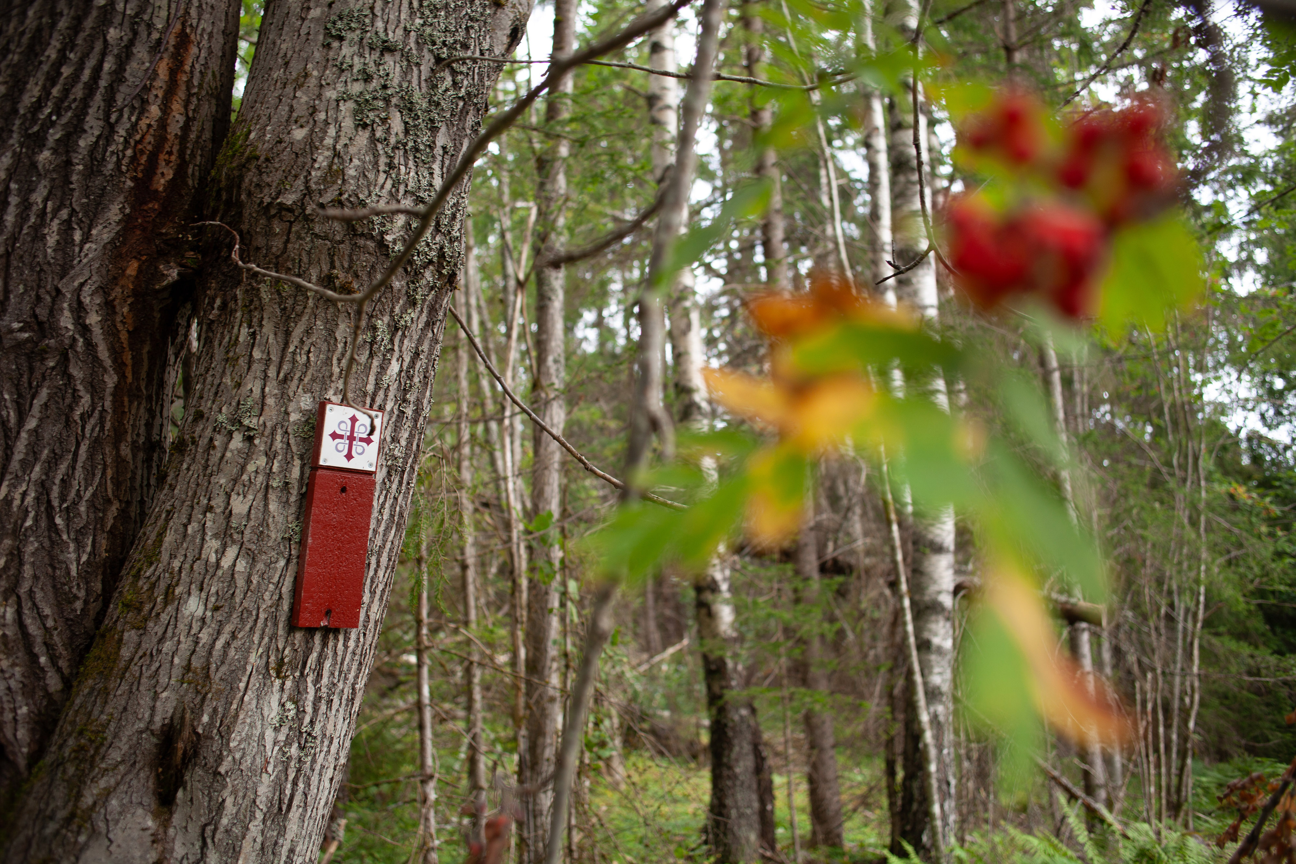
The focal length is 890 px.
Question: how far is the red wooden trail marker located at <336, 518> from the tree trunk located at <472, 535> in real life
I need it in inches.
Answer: ~83.1 in

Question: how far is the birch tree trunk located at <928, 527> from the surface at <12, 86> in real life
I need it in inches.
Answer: ~130.6 in

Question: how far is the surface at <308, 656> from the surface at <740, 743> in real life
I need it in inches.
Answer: ~131.8 in

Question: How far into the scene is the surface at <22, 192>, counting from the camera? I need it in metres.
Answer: About 1.341 m from the camera.

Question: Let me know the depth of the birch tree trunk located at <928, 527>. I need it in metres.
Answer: The depth is 3.708 m.

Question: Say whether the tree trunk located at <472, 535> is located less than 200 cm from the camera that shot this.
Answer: no

